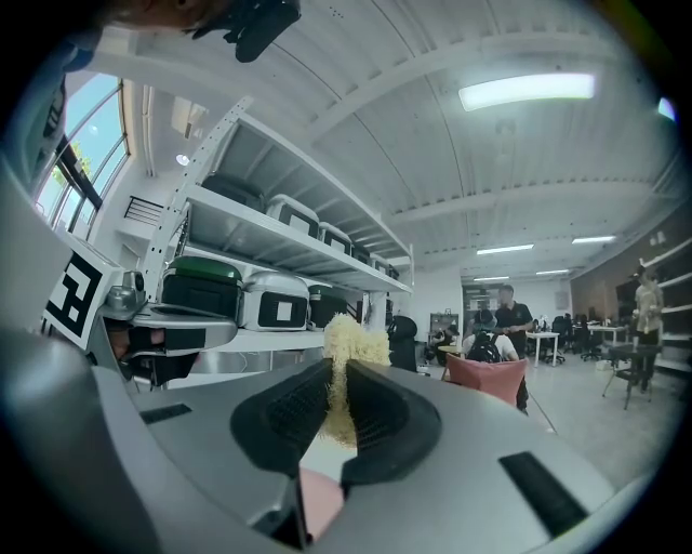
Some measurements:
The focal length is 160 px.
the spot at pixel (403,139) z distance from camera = 1382 millimeters
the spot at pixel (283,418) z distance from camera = 60 millimeters
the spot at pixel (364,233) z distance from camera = 1461 millimeters
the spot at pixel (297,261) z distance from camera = 1052 millimeters
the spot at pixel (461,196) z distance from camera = 1999 millimeters
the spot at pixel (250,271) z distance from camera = 1042 millimeters
